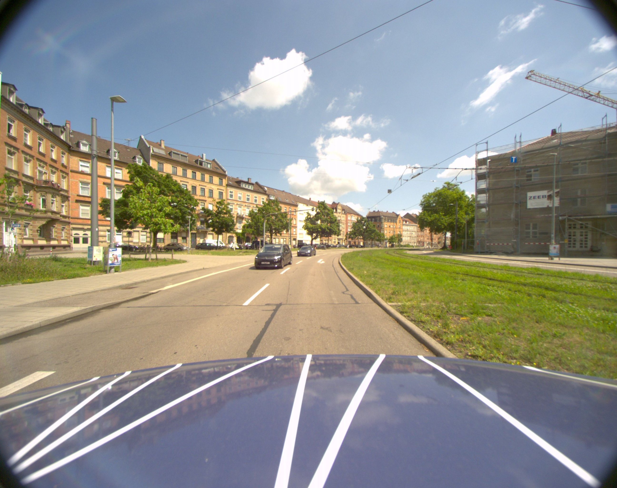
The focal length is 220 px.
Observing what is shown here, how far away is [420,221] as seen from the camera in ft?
178

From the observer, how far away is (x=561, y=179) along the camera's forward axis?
77.8ft

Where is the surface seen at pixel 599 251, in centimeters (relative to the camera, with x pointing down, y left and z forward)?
(47, -3057, 2290)

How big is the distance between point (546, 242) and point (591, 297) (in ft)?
91.0

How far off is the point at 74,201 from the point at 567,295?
53049mm

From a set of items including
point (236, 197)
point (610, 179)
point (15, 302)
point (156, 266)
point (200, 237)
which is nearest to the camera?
point (15, 302)

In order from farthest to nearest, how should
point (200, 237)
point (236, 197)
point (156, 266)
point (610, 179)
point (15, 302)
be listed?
point (236, 197)
point (200, 237)
point (610, 179)
point (156, 266)
point (15, 302)

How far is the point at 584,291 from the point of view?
22.0ft

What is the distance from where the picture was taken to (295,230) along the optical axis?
247 feet

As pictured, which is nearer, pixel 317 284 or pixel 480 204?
pixel 317 284

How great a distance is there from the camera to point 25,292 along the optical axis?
6.97 m

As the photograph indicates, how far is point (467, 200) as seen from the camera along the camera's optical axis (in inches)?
1994

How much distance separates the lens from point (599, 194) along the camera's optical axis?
2209 cm

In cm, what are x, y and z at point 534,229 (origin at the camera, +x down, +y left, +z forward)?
(-208, -2723, 2625)

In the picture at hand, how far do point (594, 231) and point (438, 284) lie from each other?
30229mm

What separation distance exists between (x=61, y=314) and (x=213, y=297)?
339 centimetres

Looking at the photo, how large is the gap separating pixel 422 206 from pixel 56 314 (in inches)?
2557

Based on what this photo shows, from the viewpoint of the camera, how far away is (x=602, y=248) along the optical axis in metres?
23.0

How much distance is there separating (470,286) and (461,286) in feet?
2.84

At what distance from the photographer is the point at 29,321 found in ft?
15.5

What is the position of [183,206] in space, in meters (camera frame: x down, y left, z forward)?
(-5.30, 16.79, 28.75)

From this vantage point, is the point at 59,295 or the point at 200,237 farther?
the point at 200,237

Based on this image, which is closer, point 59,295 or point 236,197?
point 59,295
